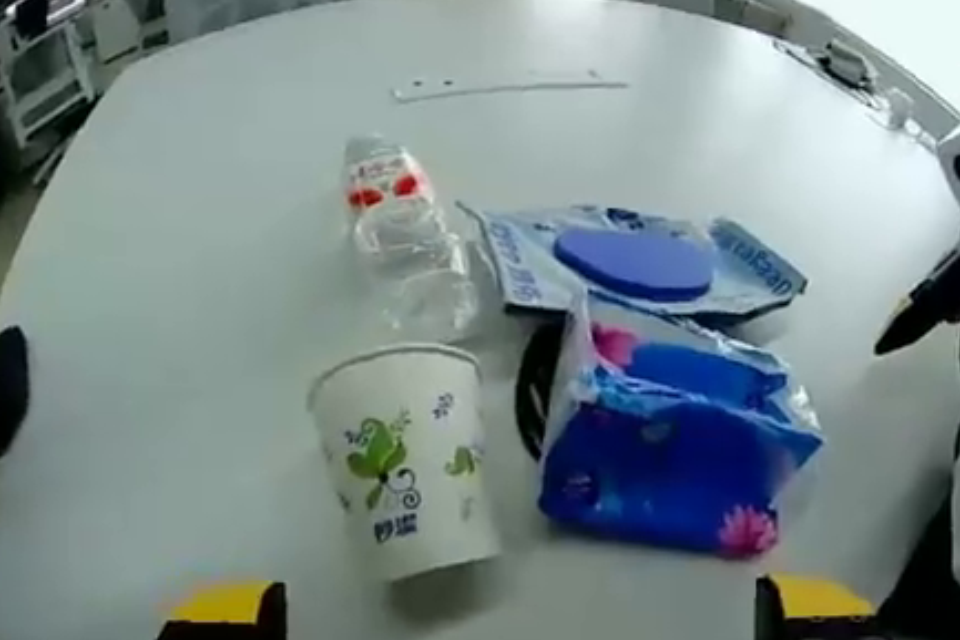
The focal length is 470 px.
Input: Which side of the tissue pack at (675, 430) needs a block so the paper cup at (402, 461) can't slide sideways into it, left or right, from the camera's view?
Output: left
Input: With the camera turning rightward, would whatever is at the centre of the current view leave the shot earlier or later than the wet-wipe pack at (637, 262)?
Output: earlier
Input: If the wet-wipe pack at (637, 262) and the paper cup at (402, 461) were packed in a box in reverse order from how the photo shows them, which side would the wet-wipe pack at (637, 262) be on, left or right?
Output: left
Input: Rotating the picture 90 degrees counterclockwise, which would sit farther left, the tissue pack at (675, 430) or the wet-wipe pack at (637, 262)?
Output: the wet-wipe pack
